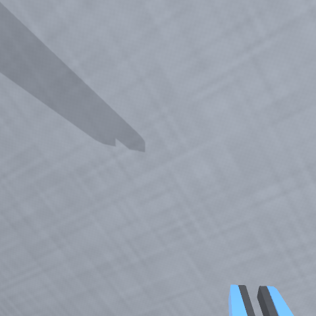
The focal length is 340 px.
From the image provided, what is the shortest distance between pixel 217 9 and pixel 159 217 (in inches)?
2.64

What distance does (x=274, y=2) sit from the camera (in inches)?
3.50

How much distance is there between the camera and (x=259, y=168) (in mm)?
106

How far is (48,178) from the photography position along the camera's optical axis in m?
0.12

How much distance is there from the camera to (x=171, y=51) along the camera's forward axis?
9.7cm

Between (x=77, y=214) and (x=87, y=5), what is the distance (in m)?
0.07

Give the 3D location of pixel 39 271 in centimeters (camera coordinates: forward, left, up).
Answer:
(13.5, 4.7, -4.5)

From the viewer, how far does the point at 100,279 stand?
132mm

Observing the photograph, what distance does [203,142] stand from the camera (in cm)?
10.6

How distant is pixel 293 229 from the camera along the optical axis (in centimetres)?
11.3

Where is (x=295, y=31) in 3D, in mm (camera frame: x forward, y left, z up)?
(91, -36, 33)

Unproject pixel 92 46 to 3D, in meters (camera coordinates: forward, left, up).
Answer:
(0.099, 0.019, 0.032)

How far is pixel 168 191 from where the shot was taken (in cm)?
11.4

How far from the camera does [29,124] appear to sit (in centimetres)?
11.1

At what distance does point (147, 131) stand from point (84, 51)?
0.03 metres

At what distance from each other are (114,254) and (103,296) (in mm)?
21

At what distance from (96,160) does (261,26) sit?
0.208ft
